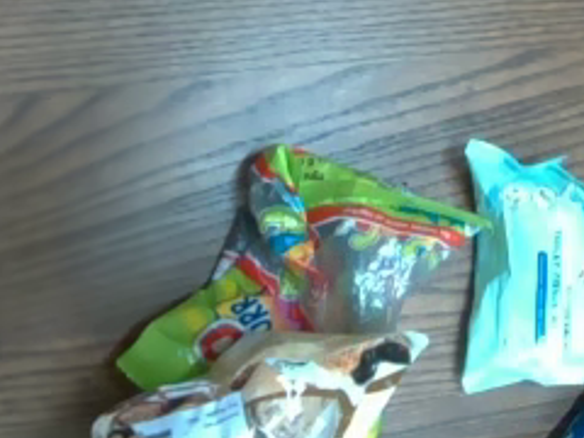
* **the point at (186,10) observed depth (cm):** 40.1
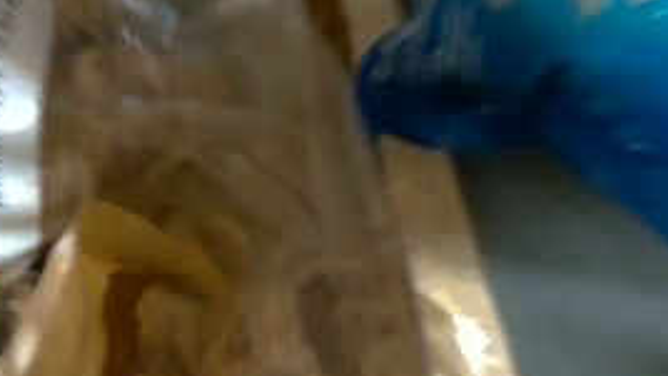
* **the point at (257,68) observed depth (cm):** 13.3
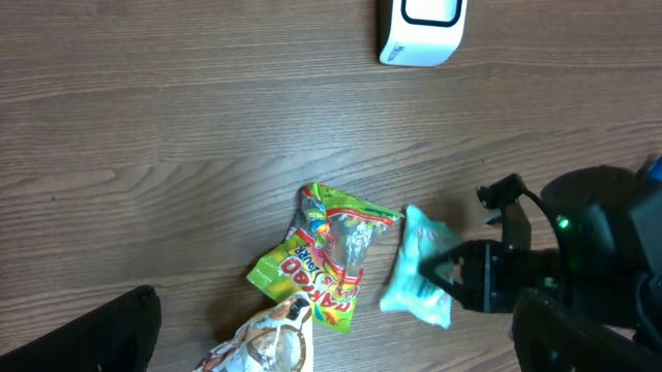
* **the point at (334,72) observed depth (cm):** 42.2
